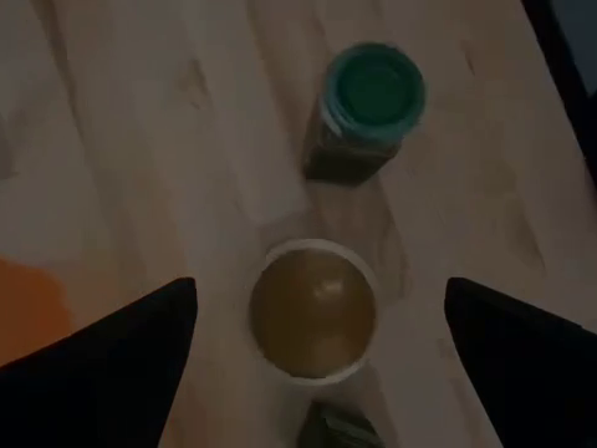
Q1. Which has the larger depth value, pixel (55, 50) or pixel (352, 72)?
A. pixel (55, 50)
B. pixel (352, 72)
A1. A.

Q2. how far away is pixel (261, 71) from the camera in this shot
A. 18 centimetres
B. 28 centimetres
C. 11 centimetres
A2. B.

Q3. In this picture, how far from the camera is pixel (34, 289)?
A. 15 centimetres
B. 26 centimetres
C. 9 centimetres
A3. B.

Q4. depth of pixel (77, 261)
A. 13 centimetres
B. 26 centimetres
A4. B.

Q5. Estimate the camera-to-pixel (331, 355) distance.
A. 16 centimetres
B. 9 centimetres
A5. A.

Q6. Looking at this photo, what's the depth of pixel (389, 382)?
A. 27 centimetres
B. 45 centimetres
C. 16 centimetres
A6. A.

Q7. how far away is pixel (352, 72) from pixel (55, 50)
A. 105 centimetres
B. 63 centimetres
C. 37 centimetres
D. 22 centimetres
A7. D.

